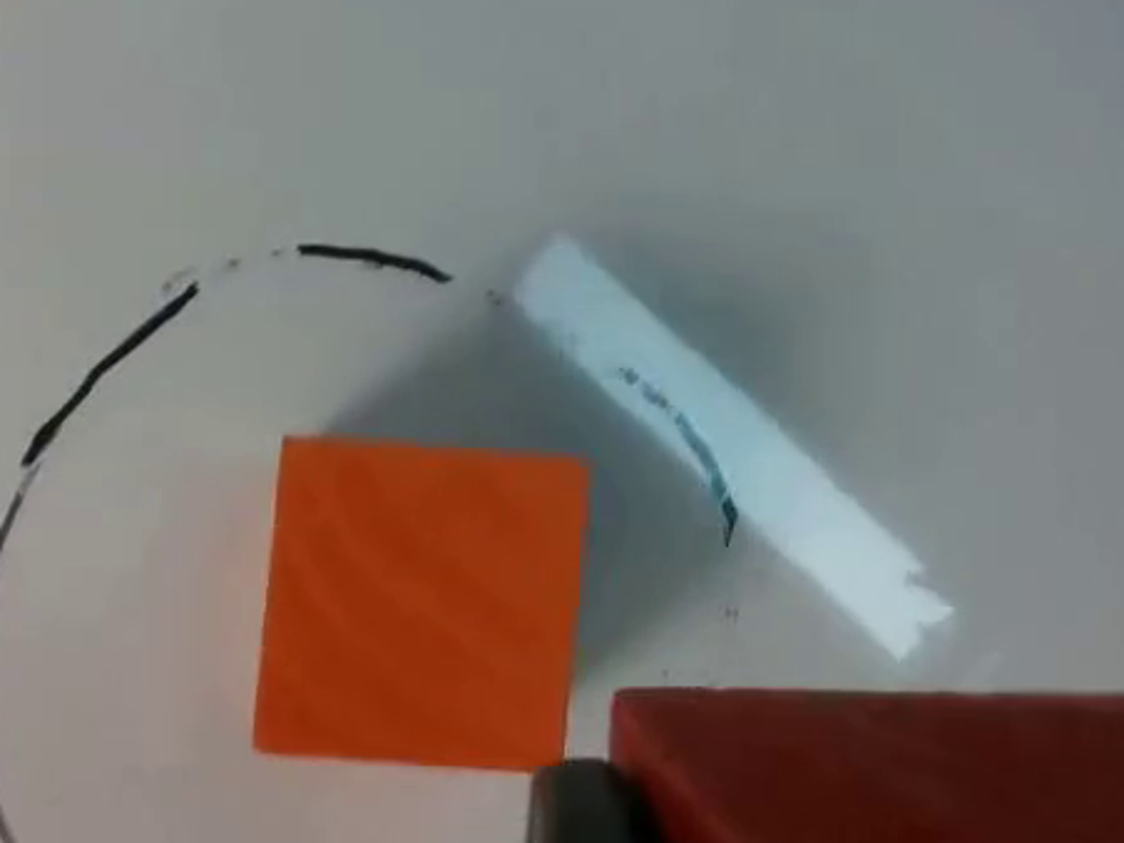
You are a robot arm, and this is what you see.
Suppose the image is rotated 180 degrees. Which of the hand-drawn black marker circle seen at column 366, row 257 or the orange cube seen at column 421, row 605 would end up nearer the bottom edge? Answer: The hand-drawn black marker circle.
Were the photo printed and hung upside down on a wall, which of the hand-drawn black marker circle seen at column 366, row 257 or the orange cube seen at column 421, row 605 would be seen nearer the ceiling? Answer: The orange cube.
